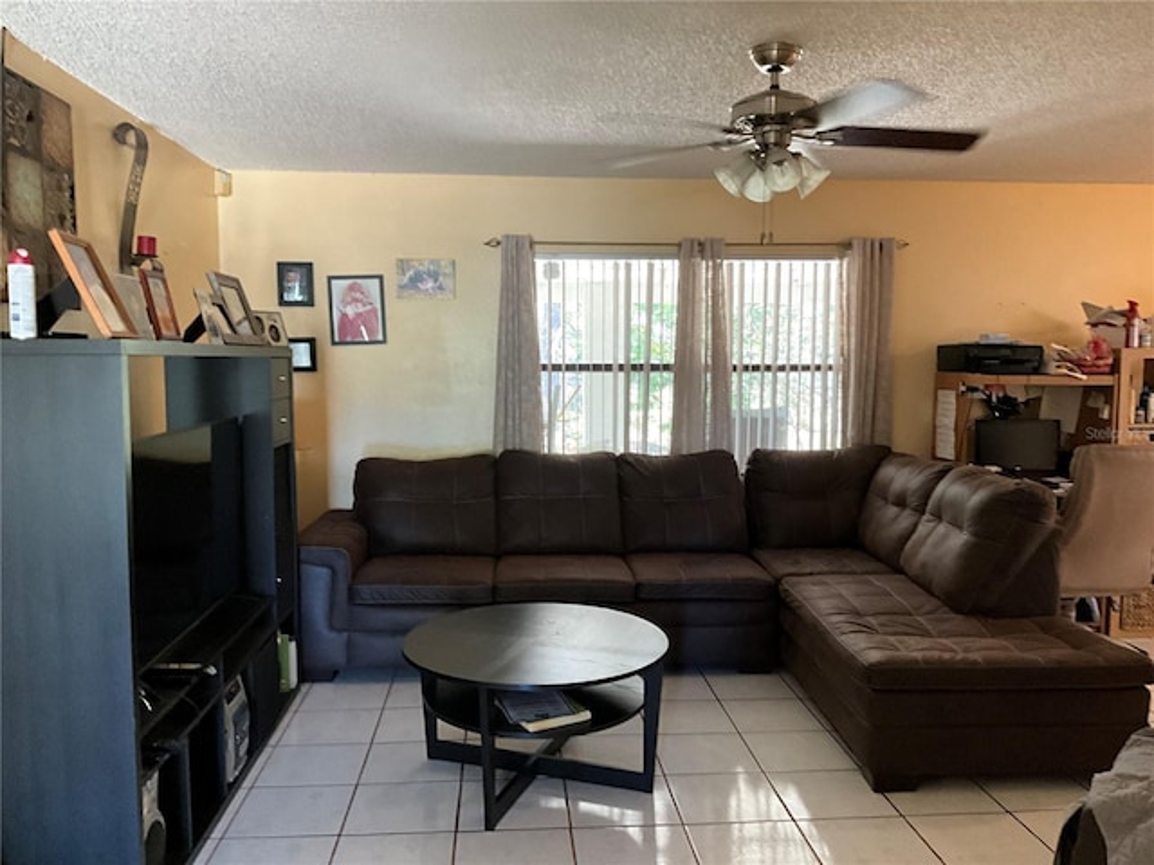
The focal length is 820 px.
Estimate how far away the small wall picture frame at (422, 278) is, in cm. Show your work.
Endpoints: (395, 278), (456, 278)
Physical span ≈ 31.3 cm
Span in pixels = 456 - 395 = 61 px
Depth = focal length · physical span / span in pixels = 820 · 31.3 / 61 = 420.8 cm
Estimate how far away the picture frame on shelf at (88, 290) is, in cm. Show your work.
Endpoints: (62, 230), (120, 338)
Physical span ≈ 30.4 cm
Span in pixels = √((120 - 62)² + (338 - 230)²) = 123 px
Depth = focal length · physical span / span in pixels = 820 · 30.4 / 123 = 202.7 cm
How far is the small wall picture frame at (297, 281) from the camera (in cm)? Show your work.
Endpoints: (295, 261), (295, 306)
Physical span ≈ 23.1 cm
Span in pixels = 306 - 261 = 45 px
Depth = focal length · physical span / span in pixels = 820 · 23.1 / 45 = 420.9 cm
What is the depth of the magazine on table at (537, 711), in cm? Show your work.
Endpoints: (502, 713), (588, 710)
Physical span ≈ 26.9 cm
Span in pixels = √((588 - 502)² + (713 - 710)²) = 86 px
Depth = focal length · physical span / span in pixels = 820 · 26.9 / 86 = 256.5 cm
